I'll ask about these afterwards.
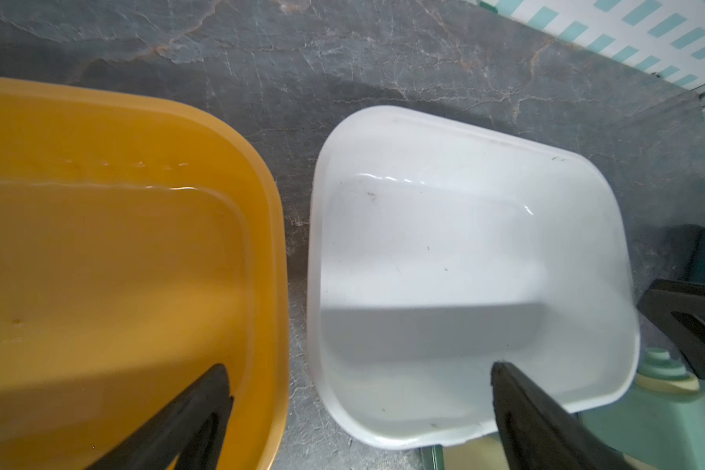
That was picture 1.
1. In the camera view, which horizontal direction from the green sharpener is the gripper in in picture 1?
left
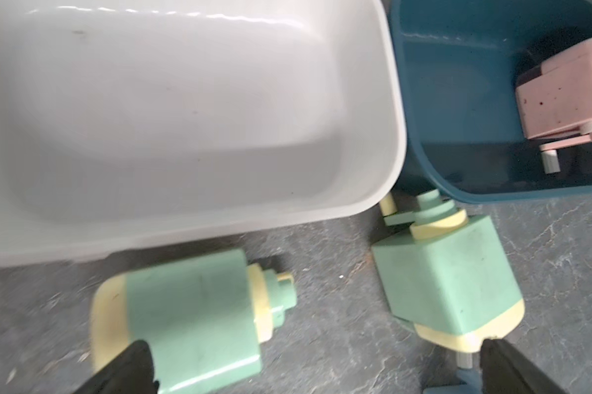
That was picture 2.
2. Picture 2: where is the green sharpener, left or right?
left
